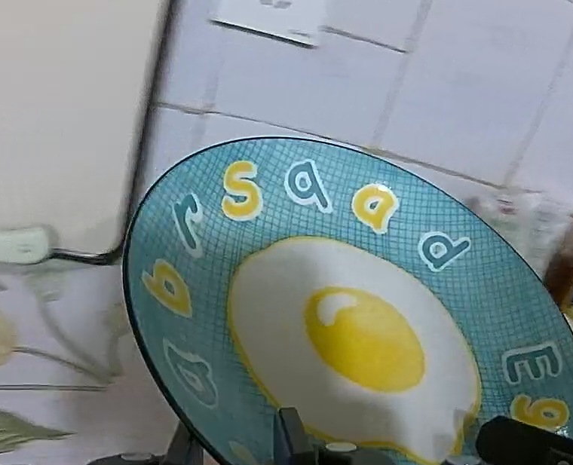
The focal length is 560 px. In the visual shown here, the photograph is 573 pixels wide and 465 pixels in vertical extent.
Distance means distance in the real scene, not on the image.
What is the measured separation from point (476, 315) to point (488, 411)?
4.8cm

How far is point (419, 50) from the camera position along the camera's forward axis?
45.3 centimetres

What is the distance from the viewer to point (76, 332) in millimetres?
368

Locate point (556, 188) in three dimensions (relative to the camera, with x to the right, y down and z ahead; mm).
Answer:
(282, -52, 541)

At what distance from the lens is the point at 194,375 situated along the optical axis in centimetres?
16.5

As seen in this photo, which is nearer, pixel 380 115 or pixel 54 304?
pixel 54 304

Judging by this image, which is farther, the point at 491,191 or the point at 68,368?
the point at 491,191

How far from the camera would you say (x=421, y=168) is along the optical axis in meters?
0.512

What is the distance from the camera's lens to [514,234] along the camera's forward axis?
0.519m

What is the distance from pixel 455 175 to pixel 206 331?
0.391 meters

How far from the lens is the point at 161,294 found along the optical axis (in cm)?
18.1

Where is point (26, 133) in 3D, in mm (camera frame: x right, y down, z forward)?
(-193, -79, 390)

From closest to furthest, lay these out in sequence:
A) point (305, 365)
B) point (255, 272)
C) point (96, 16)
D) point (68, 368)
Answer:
point (305, 365) → point (255, 272) → point (68, 368) → point (96, 16)

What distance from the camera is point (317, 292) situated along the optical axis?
23.1 centimetres

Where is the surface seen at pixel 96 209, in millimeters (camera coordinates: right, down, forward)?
(-147, -20, 425)

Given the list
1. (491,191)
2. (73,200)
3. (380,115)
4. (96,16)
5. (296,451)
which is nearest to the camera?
(296,451)

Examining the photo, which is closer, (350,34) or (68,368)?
(68,368)

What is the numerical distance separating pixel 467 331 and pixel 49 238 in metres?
0.316

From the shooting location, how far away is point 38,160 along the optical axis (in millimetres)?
400

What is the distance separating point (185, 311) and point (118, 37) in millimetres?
268

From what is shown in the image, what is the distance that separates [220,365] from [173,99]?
31.5cm

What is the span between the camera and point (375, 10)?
0.432 m

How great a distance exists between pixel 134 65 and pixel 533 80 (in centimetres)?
35.0
